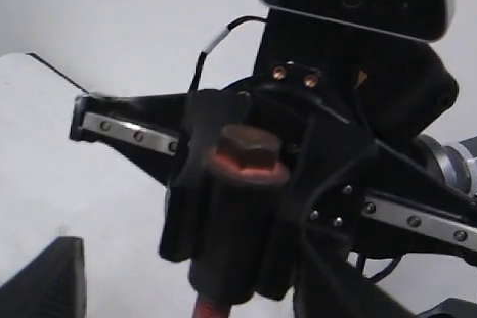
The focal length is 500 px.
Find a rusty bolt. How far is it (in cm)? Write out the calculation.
Location: (251, 146)
Edges: (218, 141), (279, 153)
Span in pixels = √((279 - 218)² + (153 - 141)²) = 62 px
Actual span ≈ 1.6 cm
Depth = focal length × actual span / span in pixels = 500 × 1.6 / 62 = 12.9 cm
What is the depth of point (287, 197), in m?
0.122
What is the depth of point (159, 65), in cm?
80.4
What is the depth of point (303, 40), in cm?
20.7
